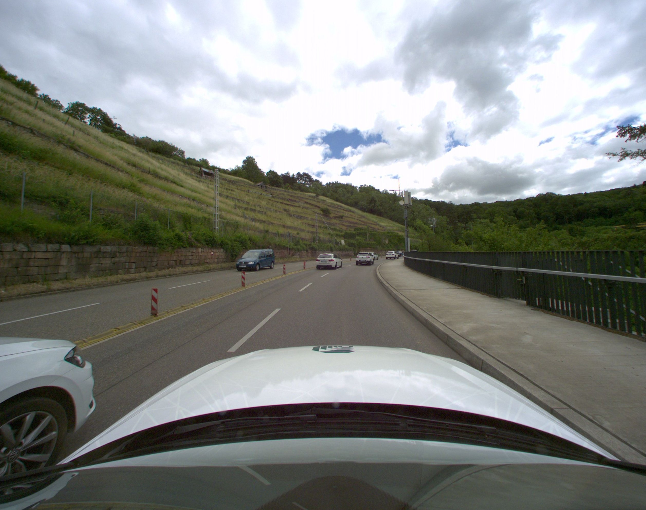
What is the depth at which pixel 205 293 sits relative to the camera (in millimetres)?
9921

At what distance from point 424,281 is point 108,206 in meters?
18.0

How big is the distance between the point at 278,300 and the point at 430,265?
9019 mm

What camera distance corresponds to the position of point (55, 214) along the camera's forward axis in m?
11.9

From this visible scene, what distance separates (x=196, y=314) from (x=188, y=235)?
43.8ft

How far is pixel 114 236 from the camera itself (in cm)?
1263

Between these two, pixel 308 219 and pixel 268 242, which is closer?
pixel 268 242

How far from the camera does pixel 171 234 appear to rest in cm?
1652

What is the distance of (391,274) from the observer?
50.0 feet

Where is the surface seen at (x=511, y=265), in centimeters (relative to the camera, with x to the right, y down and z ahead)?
(494, 27, 642)

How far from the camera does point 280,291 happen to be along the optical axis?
10.1m

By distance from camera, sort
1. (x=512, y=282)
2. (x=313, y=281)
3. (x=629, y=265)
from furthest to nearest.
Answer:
(x=313, y=281) > (x=512, y=282) > (x=629, y=265)

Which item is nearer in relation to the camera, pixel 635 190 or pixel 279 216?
pixel 635 190

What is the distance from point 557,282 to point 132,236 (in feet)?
58.5

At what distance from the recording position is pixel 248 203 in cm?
6087

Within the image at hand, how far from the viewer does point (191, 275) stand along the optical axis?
1671 cm

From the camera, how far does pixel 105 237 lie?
12385 mm

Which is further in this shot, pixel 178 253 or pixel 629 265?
pixel 178 253

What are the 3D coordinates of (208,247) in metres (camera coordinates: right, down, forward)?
(-9.30, -0.63, 20.61)

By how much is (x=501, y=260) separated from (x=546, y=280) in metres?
1.59

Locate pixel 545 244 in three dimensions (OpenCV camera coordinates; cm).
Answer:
(919, -44, 1006)

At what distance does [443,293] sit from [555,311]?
9.70 ft

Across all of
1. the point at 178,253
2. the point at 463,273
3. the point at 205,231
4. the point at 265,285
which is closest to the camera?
the point at 463,273
